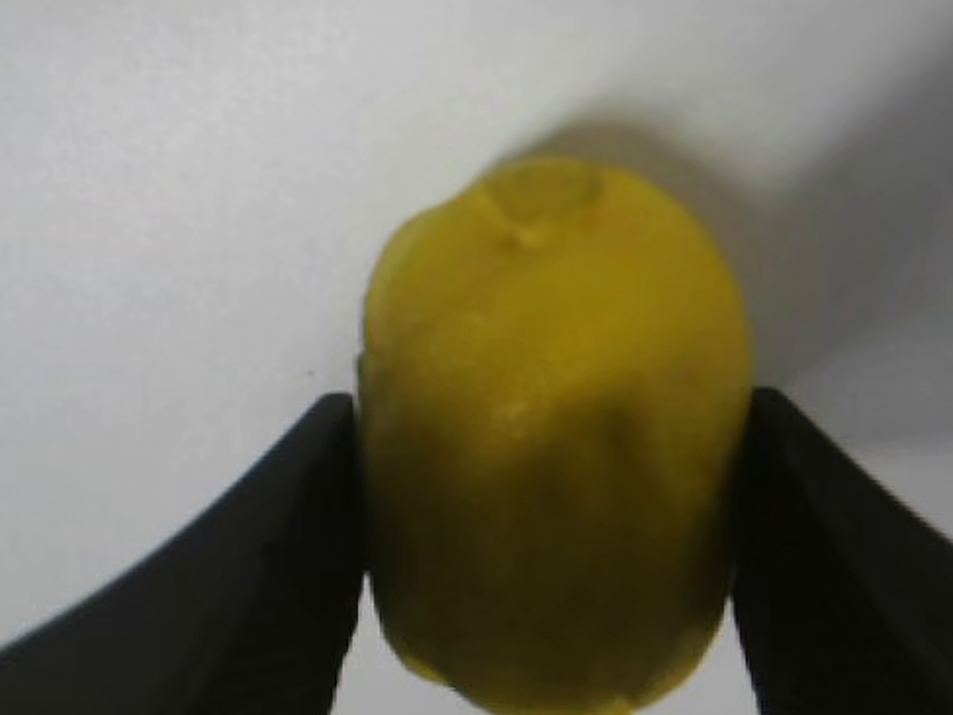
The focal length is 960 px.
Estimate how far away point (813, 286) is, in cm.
12.6
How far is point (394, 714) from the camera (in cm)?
17.6
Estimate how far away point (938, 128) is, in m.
0.115
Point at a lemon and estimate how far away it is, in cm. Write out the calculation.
Pixel: (556, 371)
Opposite edges: (362, 432), (730, 461)
Size in the image = sqrt((730 - 362)**2 + (461 - 432)**2) = 369 px
Real size ~ 4.0 cm
Depth = focal length * real size / size in the image = 960 * 4.0 / 369 = 10.4 cm
